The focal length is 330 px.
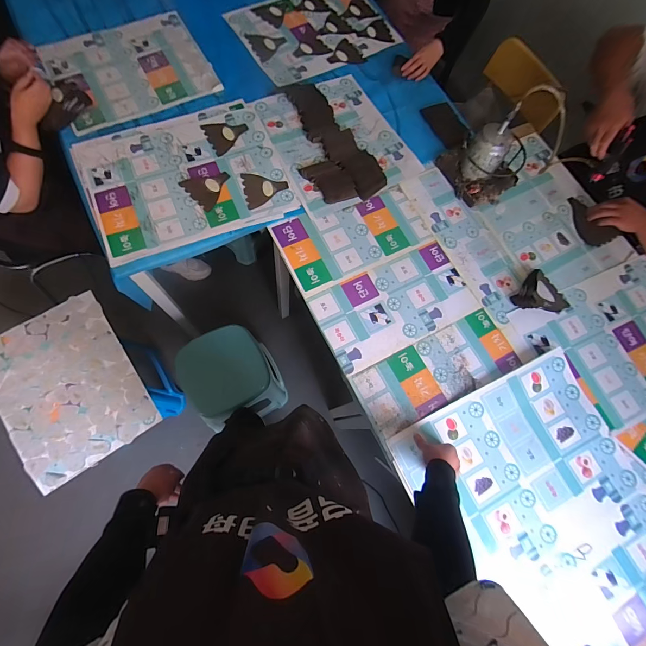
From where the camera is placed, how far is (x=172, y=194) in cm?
91.3

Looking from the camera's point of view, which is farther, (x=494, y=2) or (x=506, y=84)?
(x=494, y=2)

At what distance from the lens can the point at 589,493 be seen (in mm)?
779

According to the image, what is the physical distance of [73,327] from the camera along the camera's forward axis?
1.07 m

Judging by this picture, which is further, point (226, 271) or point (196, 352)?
point (226, 271)

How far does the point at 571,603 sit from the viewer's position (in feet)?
2.35

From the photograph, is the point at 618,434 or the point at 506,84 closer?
the point at 618,434

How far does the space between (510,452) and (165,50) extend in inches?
60.51

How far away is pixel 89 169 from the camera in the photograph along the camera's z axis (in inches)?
35.70

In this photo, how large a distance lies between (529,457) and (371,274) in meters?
0.60

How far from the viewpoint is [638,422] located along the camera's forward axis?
814mm

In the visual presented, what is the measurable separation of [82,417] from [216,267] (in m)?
1.04

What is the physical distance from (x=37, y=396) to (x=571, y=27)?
2.42 m

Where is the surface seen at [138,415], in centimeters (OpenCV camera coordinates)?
(-58.1, 29.0, 102.2)

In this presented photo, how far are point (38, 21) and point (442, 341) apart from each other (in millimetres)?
1583

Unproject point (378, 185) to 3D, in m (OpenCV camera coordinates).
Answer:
(0.162, -0.401, 0.980)

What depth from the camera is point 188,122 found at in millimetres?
990

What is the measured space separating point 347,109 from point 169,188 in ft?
1.97

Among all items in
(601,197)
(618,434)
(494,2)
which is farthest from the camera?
(494,2)

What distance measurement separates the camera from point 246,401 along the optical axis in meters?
1.08

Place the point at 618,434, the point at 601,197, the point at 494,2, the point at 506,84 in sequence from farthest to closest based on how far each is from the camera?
1. the point at 494,2
2. the point at 506,84
3. the point at 601,197
4. the point at 618,434

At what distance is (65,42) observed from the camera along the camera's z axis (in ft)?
3.41

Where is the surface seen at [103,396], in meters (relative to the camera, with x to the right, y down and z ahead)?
(-0.692, 0.233, 1.024)
